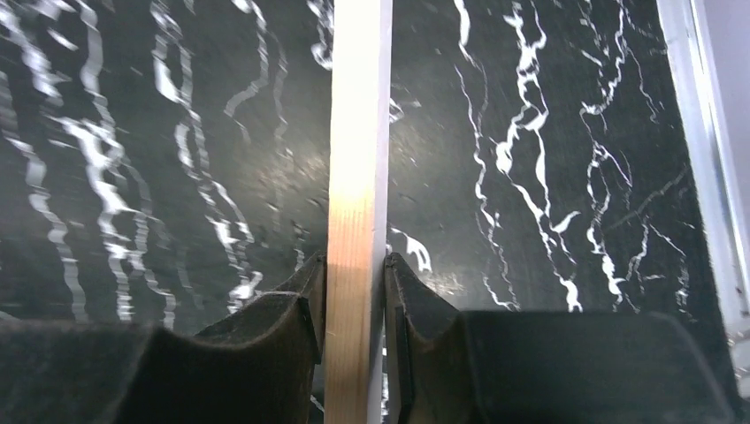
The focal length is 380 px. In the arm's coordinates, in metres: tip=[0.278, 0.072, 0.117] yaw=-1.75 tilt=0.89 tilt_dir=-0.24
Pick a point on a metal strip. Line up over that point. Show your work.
Metal strip: at (707, 132)
Spot straight below the gripper: (355, 261)
Error right in the image ≈ 0.271 m
Error up in the image ≈ 0.082 m
Image right, in the arm's axes = (cos(yaw), sin(yaw)) = (cos(-1.75), sin(-1.75)) = (-0.178, -0.984)
Image up, in the arm's axes = (-sin(yaw), cos(yaw)) = (0.984, -0.178)
Move = error right * image right + error up * image up = 0.271 * (-0.178, -0.984) + 0.082 * (0.984, -0.178) = (0.032, -0.281) m
New position = tip + move = (0.278, 0.072) + (0.032, -0.281) = (0.310, -0.209) m
Length of the move = sqrt(0.032^2 + (-0.281)^2) = 0.283 m
Already lined up (within 0.02 m)? 0.283 >= 0.02, so no
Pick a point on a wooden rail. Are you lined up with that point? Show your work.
Wooden rail: at (358, 132)
Spot straight below the gripper: (355, 261)
Error right in the image ≈ 0.000 m
Error up in the image ≈ 0.044 m
Image right, in the arm's axes = (cos(yaw), sin(yaw)) = (cos(-1.75), sin(-1.75)) = (-0.178, -0.984)
Image up, in the arm's axes = (-sin(yaw), cos(yaw)) = (0.984, -0.178)
Move = error right * image right + error up * image up = 0.000 * (-0.178, -0.984) + 0.044 * (0.984, -0.178) = (0.043, -0.008) m
New position = tip + move = (0.278, 0.072) + (0.043, -0.008) = (0.321, 0.064) m
Length of the move = sqrt(0.043^2 + (-0.008)^2) = 0.044 m
Lined up (within 0.02 m)? 0.044 >= 0.02, so no
